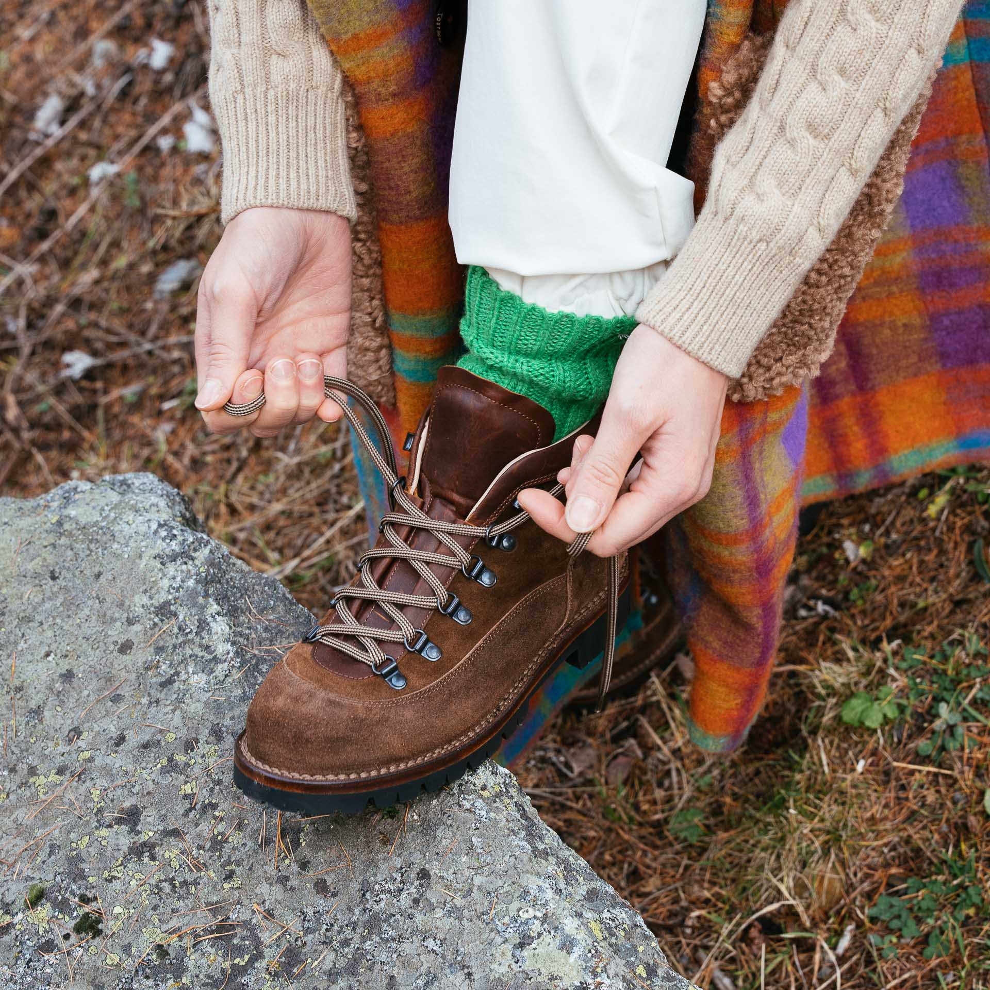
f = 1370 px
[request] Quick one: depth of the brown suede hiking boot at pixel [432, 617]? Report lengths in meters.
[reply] Maybe 0.829 m.
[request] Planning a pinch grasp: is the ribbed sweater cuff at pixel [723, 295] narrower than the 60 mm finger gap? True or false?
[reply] false
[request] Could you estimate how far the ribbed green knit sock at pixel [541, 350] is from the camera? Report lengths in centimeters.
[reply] 81.8 cm or so.
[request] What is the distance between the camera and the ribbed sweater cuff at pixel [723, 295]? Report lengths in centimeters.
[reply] Its depth is about 76.7 cm.
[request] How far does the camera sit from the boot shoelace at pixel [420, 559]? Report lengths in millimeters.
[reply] Somewhere near 838 mm.
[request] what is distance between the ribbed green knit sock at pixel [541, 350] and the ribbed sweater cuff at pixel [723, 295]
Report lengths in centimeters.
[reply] approx 11.5 cm
